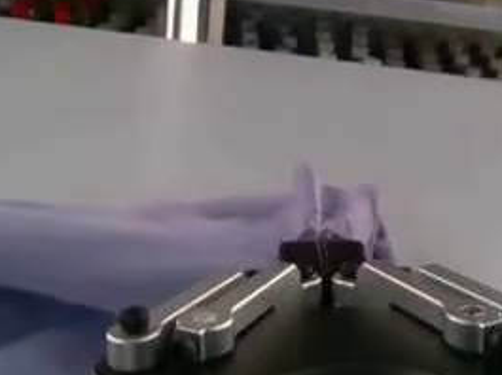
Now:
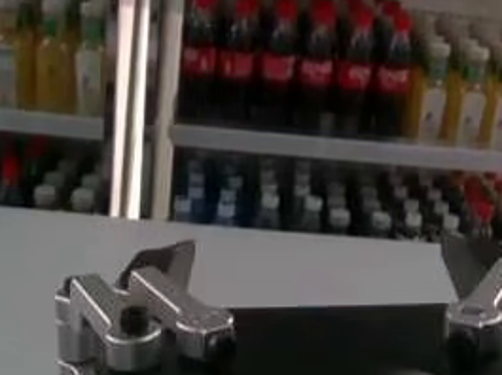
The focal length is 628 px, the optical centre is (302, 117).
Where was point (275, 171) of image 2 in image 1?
[332, 32]
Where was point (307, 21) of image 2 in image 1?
out of view
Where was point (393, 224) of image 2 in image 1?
hidden
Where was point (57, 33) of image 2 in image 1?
out of view
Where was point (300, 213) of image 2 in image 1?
hidden
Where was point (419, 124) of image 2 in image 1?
out of view
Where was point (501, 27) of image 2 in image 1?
out of view
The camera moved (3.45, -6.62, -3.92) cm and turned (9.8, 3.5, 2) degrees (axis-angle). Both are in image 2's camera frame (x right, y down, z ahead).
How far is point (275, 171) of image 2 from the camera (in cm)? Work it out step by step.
In image 1: (332, 32)
Lens distortion: small
Without the rotation = (332, 32) rotated by (-9.8, -3.5, -2) degrees = (292, 140)
Shift in y = 140 - 171 = -31 px
Pixels from centre = 140 - 117 = 23 px
Depth = (focal length * move down - pixels from centre * move ahead) / shift = (628 * (-6.62) - 23 * (-3.92)) / (-31) = (-4157.36 - (-90.16)) / (-31) = -4067.2 / (-31) = 131.2 cm
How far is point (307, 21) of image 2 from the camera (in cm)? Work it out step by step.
In image 1: out of view, so can't triangulate
Depth by eye: about 115.1 cm
